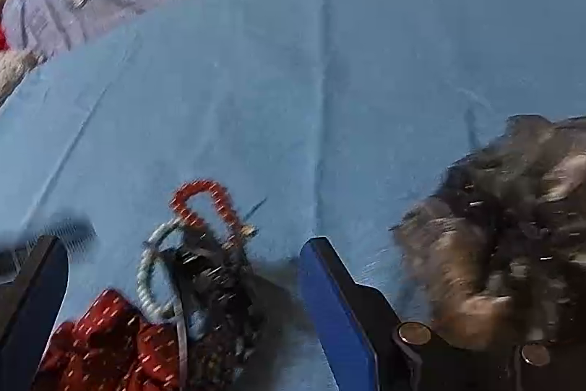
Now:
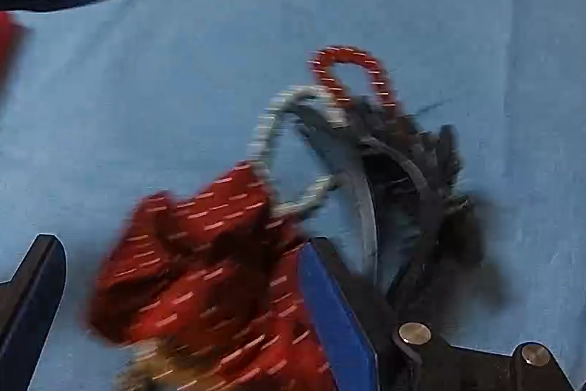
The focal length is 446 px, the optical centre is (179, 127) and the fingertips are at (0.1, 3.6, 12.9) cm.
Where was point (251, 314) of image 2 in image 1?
[117, 379]
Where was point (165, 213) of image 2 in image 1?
[69, 331]
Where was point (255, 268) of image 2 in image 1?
[120, 352]
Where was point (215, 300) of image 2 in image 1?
[87, 370]
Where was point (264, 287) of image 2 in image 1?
[128, 362]
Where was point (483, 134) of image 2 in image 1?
[297, 213]
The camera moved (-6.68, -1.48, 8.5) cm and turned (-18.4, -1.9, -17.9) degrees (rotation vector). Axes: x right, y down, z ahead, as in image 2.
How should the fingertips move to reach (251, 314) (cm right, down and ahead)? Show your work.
Same point in image 1: (117, 379)
Lens distortion: too large to triangulate
Depth ≈ 11.7 cm
Right of the camera ≈ 2.0 cm
Down from the camera ≈ 5.3 cm
Offset = (right, down, depth) − fingertips = (2.0, 5.3, 11.7) − (0.1, 3.6, 12.9) = (1.9, 1.7, -1.2) cm
Would closing now pinch that exact spot? maybe
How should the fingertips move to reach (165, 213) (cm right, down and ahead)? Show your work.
Same point in image 1: (69, 331)
Lens distortion: too large to triangulate
Depth ≈ 14.4 cm
Right of the camera = (x − centre x) × depth / focal length = (165 − 179) × 14.4 / 446 = -0.5 cm
Down from the camera = (y − centre y) × depth / focal length = (213 − 127) × 14.4 / 446 = 2.8 cm
Offset = (right, down, depth) − fingertips = (-0.5, 2.8, 14.4) − (0.1, 3.6, 12.9) = (-0.6, -0.8, 1.5) cm
Would closing now pinch that exact spot? no
